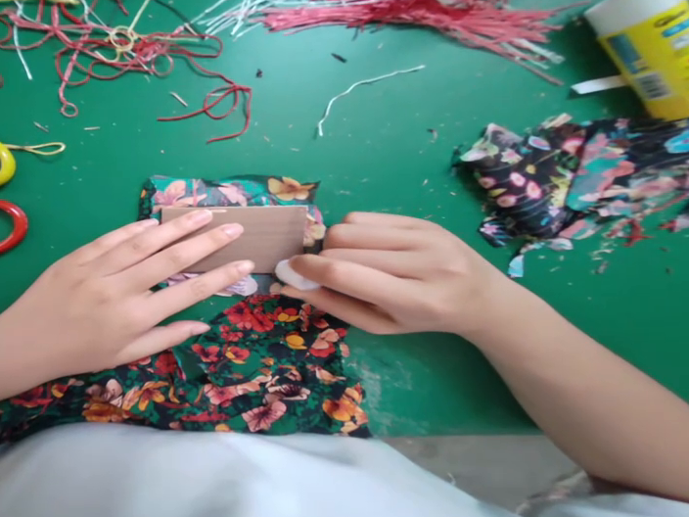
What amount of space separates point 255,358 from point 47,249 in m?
0.164

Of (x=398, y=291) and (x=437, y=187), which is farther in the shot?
(x=437, y=187)

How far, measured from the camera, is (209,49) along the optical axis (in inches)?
5.85

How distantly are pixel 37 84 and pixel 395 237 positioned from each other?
0.219 m

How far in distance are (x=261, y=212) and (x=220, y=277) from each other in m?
0.058

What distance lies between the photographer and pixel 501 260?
28.0cm

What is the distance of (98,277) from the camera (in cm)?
13.0

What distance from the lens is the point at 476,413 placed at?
1.051 ft

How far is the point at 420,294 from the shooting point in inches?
6.91

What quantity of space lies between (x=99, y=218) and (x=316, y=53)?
0.172 m

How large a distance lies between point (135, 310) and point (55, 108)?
6.15 inches

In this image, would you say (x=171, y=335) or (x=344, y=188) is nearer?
(x=171, y=335)

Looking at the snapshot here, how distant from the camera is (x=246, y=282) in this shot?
20.2cm

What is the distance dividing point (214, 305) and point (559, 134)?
9.46 inches

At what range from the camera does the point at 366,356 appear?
26.0 cm

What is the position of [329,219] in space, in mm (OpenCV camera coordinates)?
(-8, -31, 215)

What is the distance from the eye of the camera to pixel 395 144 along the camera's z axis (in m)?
0.219

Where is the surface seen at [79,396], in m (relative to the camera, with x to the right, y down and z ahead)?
(-0.165, 0.133, 0.170)

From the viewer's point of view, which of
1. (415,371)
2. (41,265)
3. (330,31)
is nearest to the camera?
(41,265)

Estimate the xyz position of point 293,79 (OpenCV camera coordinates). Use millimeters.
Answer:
(-22, -131, 177)

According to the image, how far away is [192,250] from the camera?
0.155 metres

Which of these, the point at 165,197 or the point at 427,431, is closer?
the point at 165,197

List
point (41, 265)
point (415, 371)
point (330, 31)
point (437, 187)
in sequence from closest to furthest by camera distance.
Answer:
point (41, 265) → point (330, 31) → point (437, 187) → point (415, 371)
